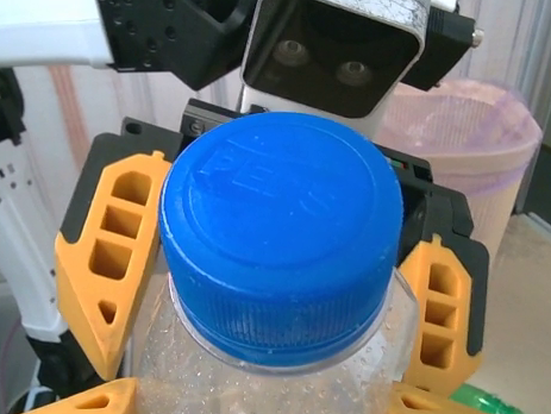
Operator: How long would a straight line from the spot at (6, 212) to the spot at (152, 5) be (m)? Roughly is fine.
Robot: 0.26 m.
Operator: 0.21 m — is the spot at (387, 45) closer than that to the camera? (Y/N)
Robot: Y.
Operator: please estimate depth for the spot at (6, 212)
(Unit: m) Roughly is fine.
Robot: 0.39 m.
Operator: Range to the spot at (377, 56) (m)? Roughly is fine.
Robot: 0.13 m.
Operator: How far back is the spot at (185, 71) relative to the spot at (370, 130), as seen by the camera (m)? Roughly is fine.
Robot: 0.07 m.
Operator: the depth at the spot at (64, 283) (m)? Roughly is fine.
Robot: 0.13 m.
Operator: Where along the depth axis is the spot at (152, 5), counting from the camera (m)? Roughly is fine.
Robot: 0.22 m.
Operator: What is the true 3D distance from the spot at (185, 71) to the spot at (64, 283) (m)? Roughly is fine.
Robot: 0.14 m.
